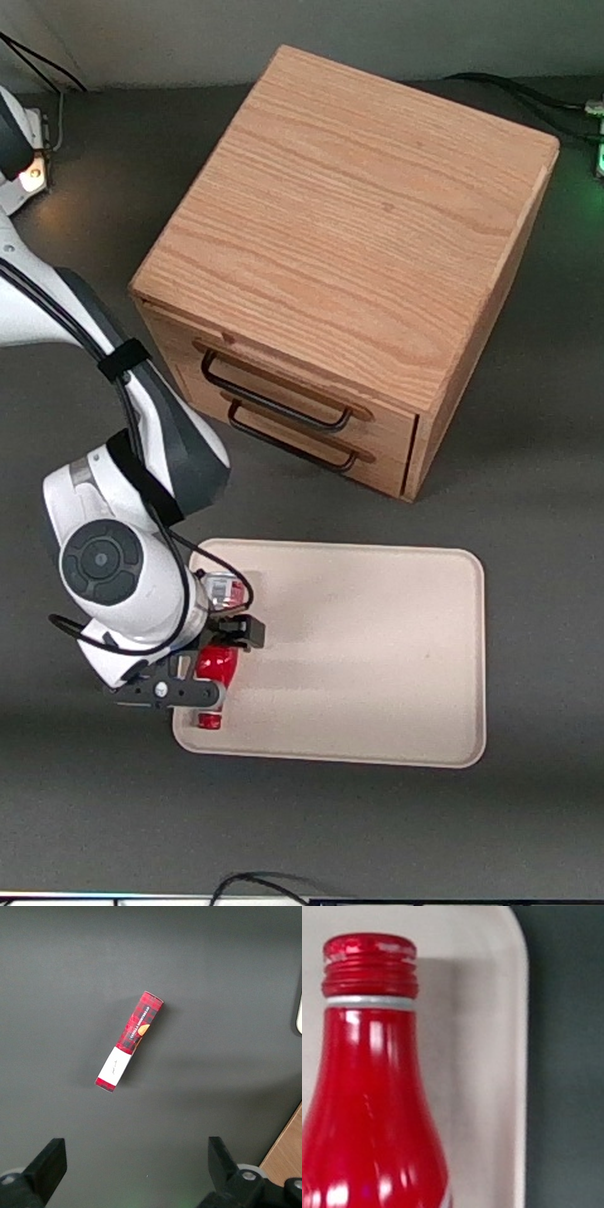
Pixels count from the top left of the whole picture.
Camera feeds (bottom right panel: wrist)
Let me know the depth of pixel [553, 1160]. (in millimeters) Return JSON.
Answer: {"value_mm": 201}
Let me know the depth of pixel [455, 1177]. (in millimeters) Return JSON.
Answer: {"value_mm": 198}
Relative to the camera, is pixel [397, 1184] nearer than pixel [485, 1122]? Return JSON.
Answer: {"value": true}
Pixel [397, 1184] and pixel [444, 1146]: distance? (in millimeters) Return JSON.
Answer: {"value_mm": 49}
is pixel [444, 1146] nearer to camera compared to pixel [353, 977]
Return JSON.
Answer: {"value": false}
